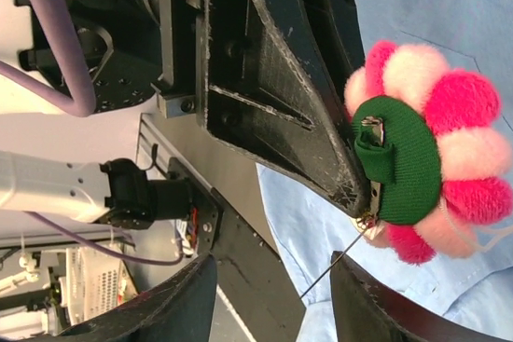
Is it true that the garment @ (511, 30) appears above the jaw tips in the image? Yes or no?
yes
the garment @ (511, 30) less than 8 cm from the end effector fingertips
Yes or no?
no
